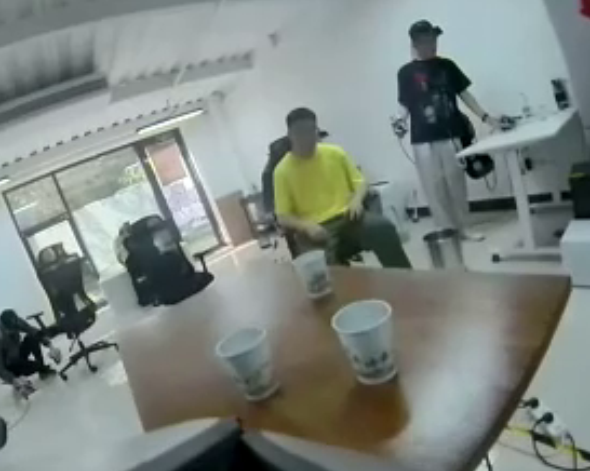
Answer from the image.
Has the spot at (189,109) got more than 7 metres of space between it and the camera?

No

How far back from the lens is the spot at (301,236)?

The camera is 1.95 metres from the spot at (301,236).

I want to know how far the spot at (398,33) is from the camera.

I'd say 3.00 metres.

